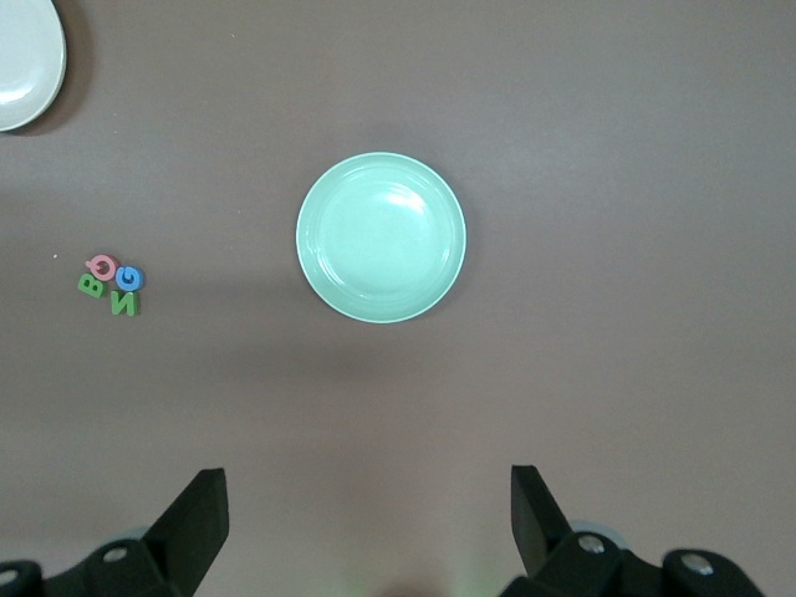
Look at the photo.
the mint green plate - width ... 19.9 cm
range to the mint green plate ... 58.1 cm
